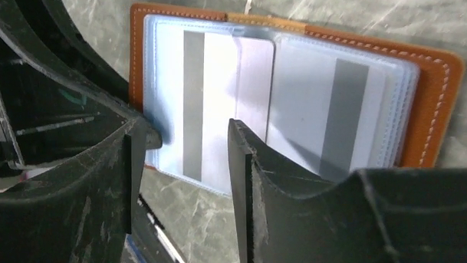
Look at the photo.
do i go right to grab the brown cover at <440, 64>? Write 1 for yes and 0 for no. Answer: 1
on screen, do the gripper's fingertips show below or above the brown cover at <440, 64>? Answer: below
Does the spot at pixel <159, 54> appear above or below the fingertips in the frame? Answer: above
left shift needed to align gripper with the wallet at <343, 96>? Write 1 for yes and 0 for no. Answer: 0
